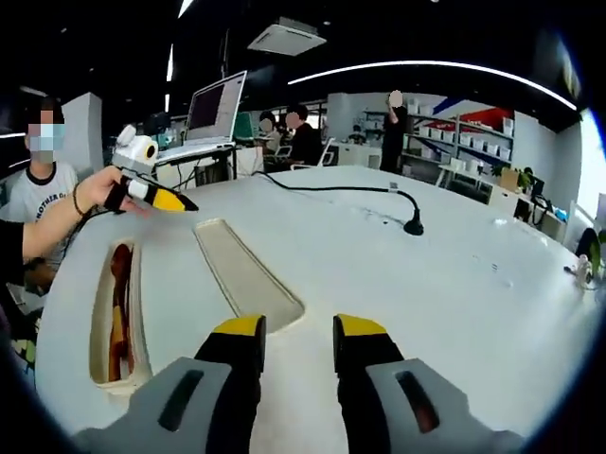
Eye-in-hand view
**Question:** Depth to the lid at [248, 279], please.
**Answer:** 20.0 centimeters

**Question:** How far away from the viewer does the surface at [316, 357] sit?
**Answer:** 12.3 centimeters

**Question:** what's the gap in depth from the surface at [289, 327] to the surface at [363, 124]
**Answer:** 454.9 centimeters

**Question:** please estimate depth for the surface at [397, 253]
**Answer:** 24.9 centimeters

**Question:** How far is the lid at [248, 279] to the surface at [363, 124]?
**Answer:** 558.1 centimeters

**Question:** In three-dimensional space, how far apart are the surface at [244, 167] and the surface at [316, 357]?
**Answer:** 189.0 centimeters

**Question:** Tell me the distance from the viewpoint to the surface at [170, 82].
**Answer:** 307.0 centimeters

